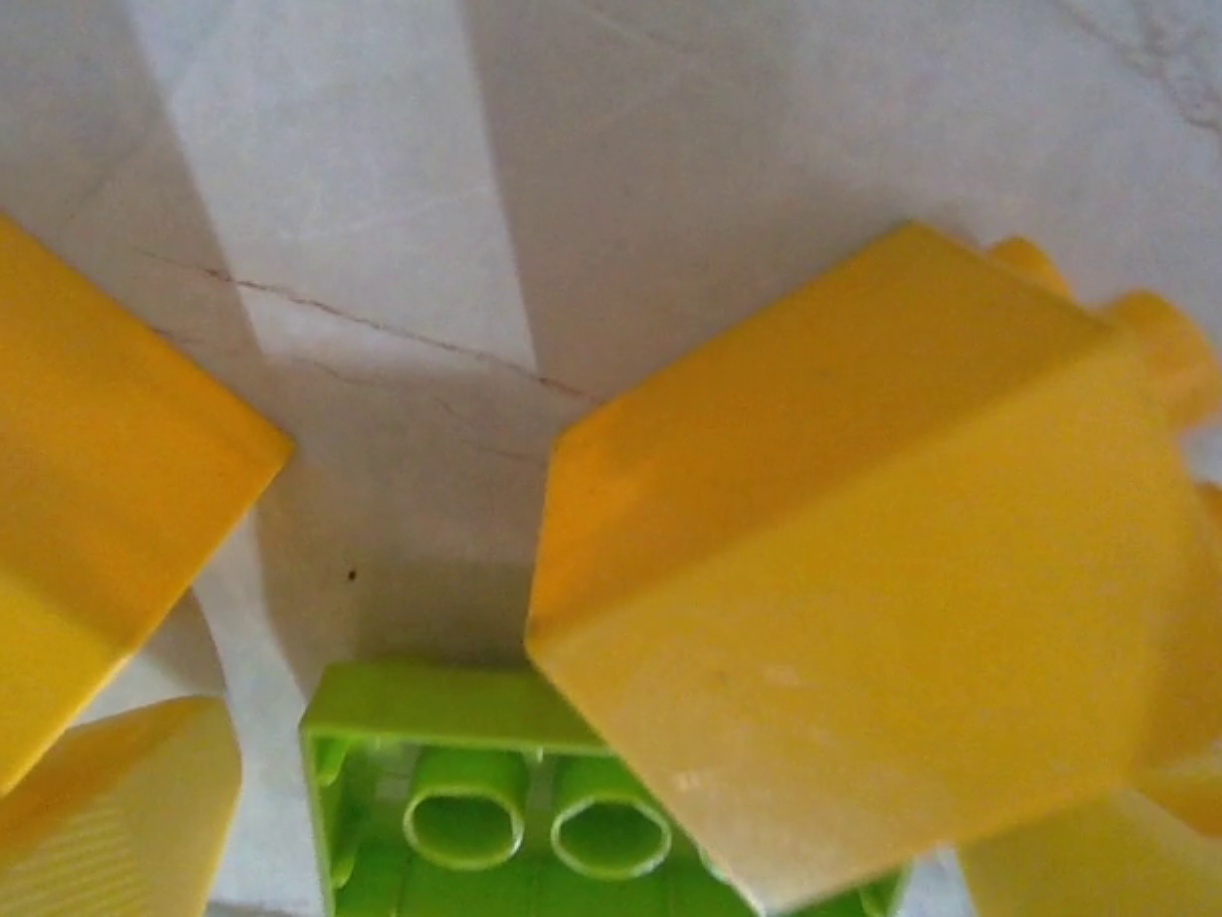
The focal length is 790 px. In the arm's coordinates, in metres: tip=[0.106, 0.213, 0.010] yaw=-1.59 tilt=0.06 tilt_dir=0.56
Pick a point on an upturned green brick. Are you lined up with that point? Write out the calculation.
Upturned green brick: pixel (509, 807)
Spot straight below the gripper: (582, 735)
Gap right in the picture ~ -0.008 m
Gap up in the picture ~ 0.000 m
Picture right, in the arm's axes = (cos(yaw), sin(yaw)) = (cos(-1.59), sin(-1.59)) = (-0.019, -1.000)
Picture up, in the arm's axes = (-sin(yaw), cos(yaw)) = (1.000, -0.019)
Move = gap right * picture right + gap up * picture up = -0.008 * (-0.019, -1.000) + 0.000 * (1.000, -0.019) = (0.000, 0.008) m
Goal = tip + move = (0.106, 0.213) + (0.000, 0.008) = (0.106, 0.221) m
Distance to move = sqrt(0.000**2 + 0.008**2) = 0.008 m
Lined up (within 0.02 m)? 0.008 < 0.02, so yes
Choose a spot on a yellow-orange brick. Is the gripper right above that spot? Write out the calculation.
Yellow-orange brick: pixel (861, 556)
Spot straight below the gripper: (582, 735)
Gap right in the picture ~ 0.017 m
Gap up in the picture ~ 0.043 m
Picture right, in the arm's axes = (cos(yaw), sin(yaw)) = (cos(-1.59), sin(-1.59)) = (-0.019, -1.000)
Picture up, in the arm's axes = (-sin(yaw), cos(yaw)) = (1.000, -0.019)
Move = gap right * picture right + gap up * picture up = 0.017 * (-0.019, -1.000) + 0.043 * (1.000, -0.019) = (0.043, -0.018) m
Goal = tip + move = (0.106, 0.213) + (0.043, -0.018) = (0.149, 0.195) m
Distance to move = sqrt(0.043**2 + (-0.018)**2) = 0.047 m
Lined up (within 0.02 m)? 0.047 >= 0.02, so no
